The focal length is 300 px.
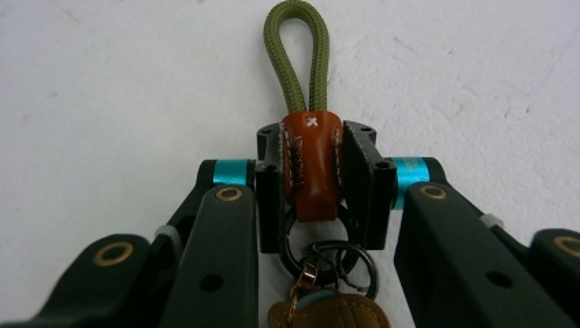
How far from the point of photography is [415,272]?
0.07 m

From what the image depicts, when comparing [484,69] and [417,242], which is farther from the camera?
[484,69]

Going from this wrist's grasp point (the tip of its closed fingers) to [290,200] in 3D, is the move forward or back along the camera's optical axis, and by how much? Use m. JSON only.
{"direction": "back", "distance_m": 0.019}

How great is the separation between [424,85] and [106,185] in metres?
0.13

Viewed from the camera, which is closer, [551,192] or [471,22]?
[551,192]

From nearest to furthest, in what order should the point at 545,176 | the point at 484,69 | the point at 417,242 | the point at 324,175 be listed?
the point at 417,242, the point at 324,175, the point at 545,176, the point at 484,69

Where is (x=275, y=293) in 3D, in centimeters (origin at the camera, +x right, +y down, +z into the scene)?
(-0.4, 4.1, 9.4)

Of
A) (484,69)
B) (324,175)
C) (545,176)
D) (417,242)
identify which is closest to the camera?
(417,242)

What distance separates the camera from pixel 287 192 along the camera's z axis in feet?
0.30

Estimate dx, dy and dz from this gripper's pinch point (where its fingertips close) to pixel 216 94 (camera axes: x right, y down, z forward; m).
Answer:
(-0.039, -0.035, 0.011)

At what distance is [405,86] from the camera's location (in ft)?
0.42

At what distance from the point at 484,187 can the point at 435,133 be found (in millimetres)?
27

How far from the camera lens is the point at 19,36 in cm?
13.4

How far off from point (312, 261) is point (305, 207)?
17 millimetres

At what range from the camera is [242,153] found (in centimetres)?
11.2

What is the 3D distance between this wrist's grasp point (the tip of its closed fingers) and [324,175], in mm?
22

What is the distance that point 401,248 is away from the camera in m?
0.07

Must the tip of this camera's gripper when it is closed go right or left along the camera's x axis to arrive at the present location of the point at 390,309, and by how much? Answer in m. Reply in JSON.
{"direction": "right", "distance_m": 0.023}

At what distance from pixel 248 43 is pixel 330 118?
0.06 meters

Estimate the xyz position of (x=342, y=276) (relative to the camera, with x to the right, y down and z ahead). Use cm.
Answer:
(1.7, 3.6, 9.3)

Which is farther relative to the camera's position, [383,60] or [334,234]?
[383,60]

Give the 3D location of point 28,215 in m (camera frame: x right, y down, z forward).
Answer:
(-0.090, 0.018, 0.101)

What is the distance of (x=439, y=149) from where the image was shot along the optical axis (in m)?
0.12

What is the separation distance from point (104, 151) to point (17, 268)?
4.5cm

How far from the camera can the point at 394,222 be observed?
0.10m

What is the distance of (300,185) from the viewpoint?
9.2cm
